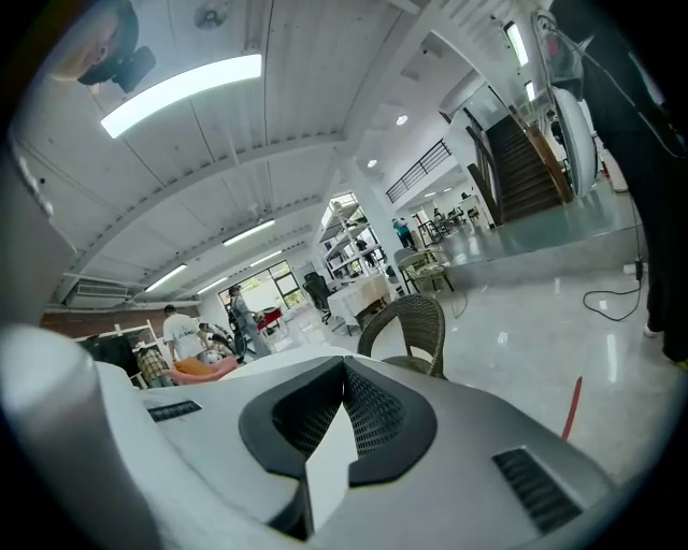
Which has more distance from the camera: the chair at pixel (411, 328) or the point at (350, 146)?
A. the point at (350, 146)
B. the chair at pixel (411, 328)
A. the point at (350, 146)

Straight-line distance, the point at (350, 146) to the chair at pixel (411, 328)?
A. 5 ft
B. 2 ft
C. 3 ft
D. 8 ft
D. 8 ft

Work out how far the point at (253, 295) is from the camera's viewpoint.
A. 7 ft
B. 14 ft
B. 14 ft

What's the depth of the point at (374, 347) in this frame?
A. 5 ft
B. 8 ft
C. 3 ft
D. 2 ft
A. 5 ft

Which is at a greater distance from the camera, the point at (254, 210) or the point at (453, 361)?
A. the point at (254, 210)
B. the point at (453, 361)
A. the point at (254, 210)

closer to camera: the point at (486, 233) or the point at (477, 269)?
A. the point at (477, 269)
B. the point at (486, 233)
A. the point at (477, 269)

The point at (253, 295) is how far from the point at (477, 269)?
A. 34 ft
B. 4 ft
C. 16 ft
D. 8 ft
C. 16 ft

